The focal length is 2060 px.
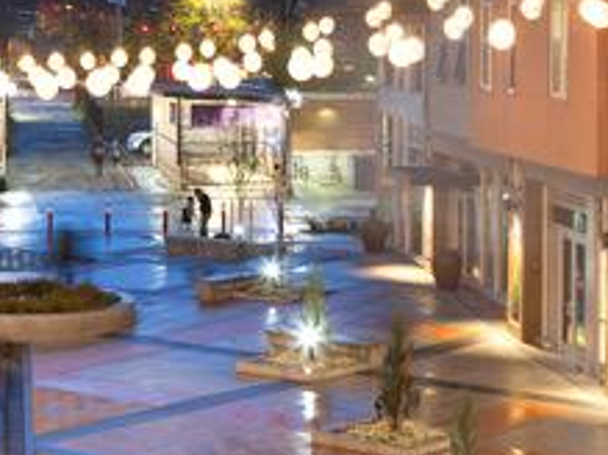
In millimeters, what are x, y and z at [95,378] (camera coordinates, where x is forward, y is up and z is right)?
(35728, -2635, -3620)

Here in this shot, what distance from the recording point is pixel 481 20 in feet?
138

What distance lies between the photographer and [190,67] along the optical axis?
147ft

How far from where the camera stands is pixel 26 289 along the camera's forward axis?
4287cm

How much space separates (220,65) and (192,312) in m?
5.47

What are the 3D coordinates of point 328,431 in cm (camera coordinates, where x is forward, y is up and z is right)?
(2987, -293, 34)

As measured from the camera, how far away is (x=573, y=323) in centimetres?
3870

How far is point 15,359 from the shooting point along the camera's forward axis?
125 feet

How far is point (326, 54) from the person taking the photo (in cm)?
4013

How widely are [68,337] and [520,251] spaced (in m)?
9.12

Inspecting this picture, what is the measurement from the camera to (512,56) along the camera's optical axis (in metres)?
38.6

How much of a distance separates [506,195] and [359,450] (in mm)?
17517

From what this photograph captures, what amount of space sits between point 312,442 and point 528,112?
9.95 metres

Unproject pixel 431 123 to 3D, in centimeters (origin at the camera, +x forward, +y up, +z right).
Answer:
(4831, 238, 287)

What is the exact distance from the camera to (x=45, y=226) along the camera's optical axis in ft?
224

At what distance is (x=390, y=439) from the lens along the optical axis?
95.5 feet
